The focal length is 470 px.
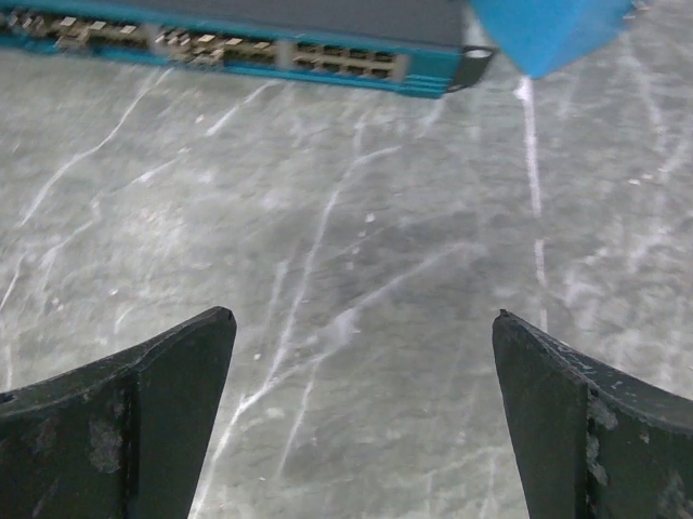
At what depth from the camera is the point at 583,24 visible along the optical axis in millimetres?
264

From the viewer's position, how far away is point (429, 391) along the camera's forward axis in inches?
9.49

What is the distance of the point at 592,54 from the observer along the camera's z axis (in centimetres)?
30.6

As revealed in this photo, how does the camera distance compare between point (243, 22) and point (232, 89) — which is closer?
point (243, 22)

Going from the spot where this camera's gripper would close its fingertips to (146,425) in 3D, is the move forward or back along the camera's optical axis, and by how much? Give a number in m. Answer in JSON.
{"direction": "back", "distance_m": 0.053}

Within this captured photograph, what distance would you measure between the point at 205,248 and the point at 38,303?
82 mm

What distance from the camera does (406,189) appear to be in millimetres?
269

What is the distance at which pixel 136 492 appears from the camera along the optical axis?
0.306 ft

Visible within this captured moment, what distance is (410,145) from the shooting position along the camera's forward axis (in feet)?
0.907

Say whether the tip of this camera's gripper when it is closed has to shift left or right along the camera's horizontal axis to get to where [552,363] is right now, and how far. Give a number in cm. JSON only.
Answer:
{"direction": "right", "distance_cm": 3.8}

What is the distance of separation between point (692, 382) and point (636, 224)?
9.8cm

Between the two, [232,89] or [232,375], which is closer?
[232,375]

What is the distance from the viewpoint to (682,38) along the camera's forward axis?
317mm

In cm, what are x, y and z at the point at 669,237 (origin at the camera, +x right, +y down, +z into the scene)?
(20.2, -1.4, 27.6)

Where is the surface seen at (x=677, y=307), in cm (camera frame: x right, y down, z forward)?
(19.9, 2.9, 26.4)

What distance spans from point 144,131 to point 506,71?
222 millimetres

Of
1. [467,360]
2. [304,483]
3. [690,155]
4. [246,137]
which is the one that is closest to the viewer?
[304,483]

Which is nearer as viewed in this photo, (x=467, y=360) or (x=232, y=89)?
(x=467, y=360)

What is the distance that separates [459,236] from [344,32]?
12.5 centimetres

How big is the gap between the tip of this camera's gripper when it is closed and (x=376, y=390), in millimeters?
103

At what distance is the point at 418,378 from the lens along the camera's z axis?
0.795 feet

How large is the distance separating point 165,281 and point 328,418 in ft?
0.356

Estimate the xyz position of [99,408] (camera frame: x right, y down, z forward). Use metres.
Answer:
(-0.041, 0.025, 0.081)

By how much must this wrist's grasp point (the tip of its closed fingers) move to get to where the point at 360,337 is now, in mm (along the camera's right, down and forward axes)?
(2, 23, 96)

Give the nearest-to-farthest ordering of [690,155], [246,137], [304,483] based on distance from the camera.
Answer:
[304,483], [246,137], [690,155]

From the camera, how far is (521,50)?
0.288 meters

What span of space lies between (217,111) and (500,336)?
0.689ft
